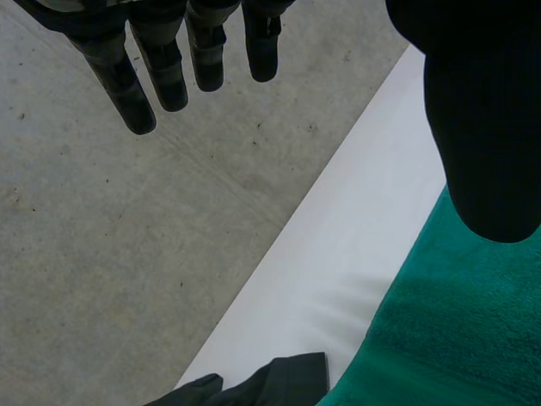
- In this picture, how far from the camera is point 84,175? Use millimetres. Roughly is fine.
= 591
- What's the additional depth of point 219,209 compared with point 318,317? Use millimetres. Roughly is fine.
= 312
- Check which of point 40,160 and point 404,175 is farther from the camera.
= point 40,160
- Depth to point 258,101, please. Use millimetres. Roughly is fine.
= 708
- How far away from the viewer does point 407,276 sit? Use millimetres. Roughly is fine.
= 272
